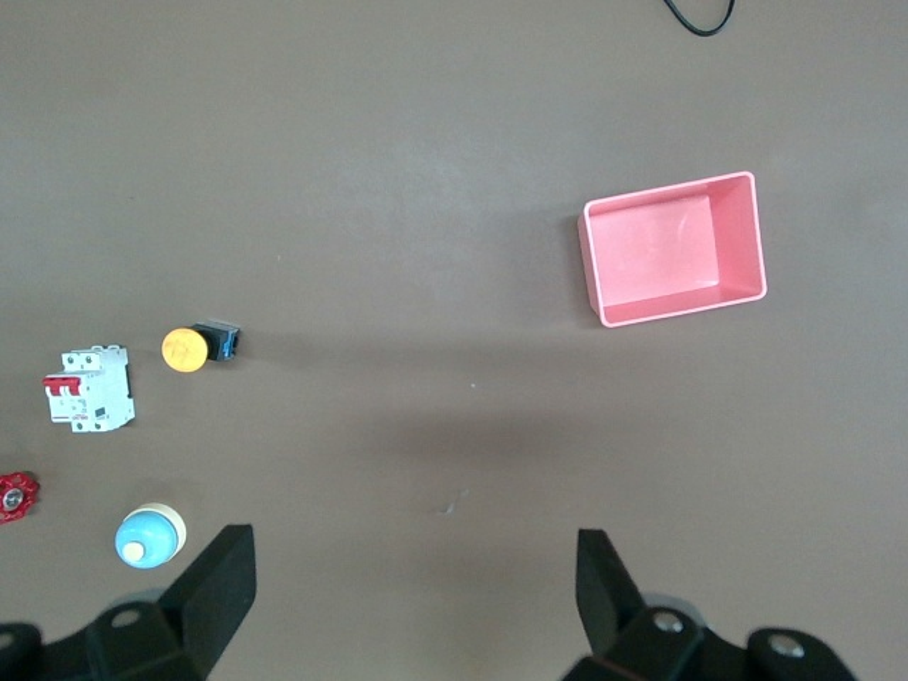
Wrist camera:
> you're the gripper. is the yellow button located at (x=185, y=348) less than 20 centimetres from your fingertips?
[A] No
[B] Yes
A
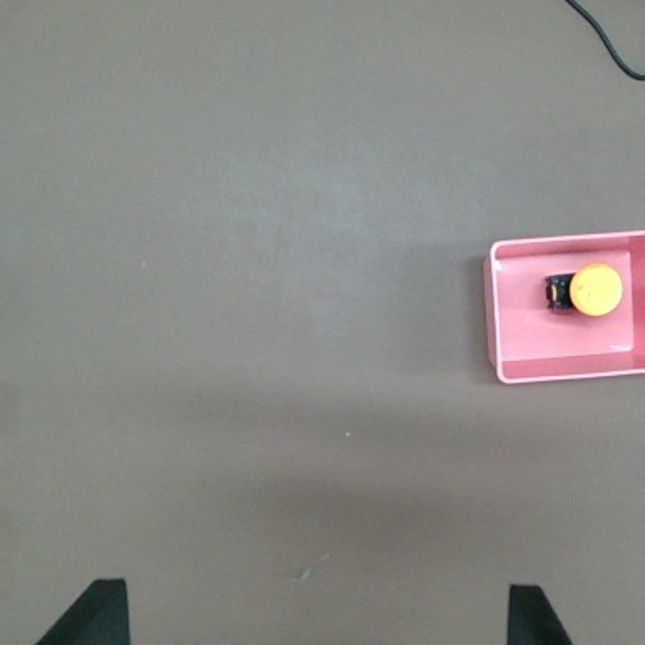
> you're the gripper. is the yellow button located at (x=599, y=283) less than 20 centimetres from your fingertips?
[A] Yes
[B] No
B
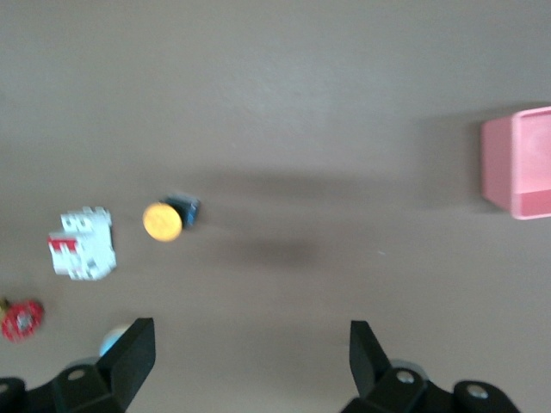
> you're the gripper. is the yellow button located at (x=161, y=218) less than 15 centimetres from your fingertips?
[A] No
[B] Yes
A
